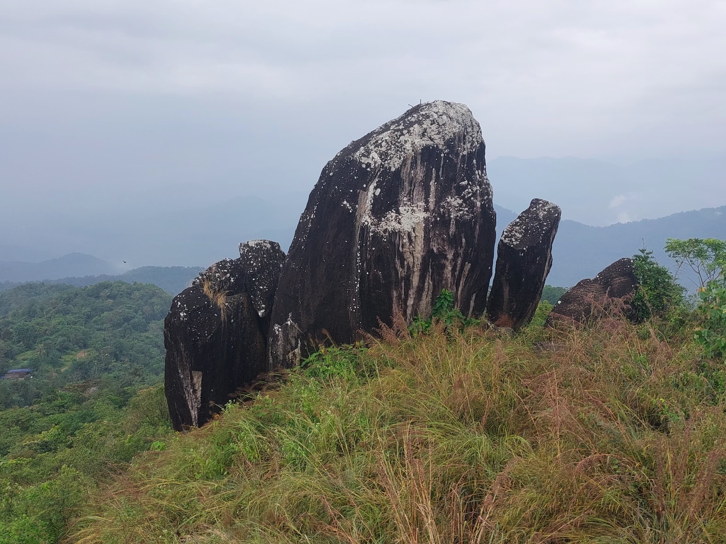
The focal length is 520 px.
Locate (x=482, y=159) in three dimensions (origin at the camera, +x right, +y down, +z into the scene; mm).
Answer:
(2144, -2013, 9104)

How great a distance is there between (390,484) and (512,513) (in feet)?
2.53

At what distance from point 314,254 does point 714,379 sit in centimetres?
578

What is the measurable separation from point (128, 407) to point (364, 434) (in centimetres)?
1409

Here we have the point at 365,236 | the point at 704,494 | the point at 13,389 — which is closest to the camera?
the point at 704,494

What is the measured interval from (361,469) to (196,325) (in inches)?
220

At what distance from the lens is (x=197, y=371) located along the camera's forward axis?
351 inches

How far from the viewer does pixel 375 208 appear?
8.25 metres

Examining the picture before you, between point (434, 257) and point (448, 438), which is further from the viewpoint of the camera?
point (434, 257)

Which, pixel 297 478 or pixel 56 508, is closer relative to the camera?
pixel 297 478

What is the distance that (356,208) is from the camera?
841 cm

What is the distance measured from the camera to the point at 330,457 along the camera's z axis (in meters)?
4.48

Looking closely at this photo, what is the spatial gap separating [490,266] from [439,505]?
576cm

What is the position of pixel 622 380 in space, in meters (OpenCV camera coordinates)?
(2.50, 1.03, 4.88)

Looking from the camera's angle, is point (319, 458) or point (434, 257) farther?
point (434, 257)

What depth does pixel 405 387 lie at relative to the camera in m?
5.37

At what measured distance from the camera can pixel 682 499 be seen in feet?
9.63

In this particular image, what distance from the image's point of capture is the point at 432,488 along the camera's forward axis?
3603mm

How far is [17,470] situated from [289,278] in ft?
18.8

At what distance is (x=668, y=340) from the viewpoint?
6.73 metres

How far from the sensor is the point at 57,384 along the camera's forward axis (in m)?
33.2

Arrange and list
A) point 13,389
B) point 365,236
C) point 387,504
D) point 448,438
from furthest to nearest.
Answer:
point 13,389, point 365,236, point 448,438, point 387,504

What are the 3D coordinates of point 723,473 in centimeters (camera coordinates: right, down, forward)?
(235, 131, 329)
